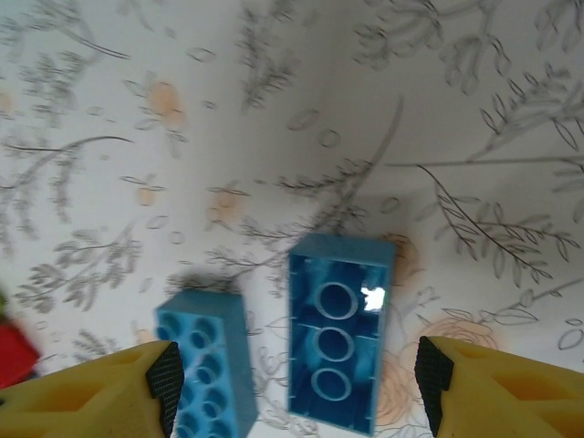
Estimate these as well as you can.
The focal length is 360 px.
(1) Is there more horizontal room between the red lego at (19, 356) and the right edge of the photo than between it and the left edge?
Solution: yes
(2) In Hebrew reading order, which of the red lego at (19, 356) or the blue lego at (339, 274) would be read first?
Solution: the blue lego
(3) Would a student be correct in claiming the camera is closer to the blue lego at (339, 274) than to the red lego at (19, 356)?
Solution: yes
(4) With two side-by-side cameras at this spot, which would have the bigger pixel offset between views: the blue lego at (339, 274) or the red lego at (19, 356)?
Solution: the blue lego
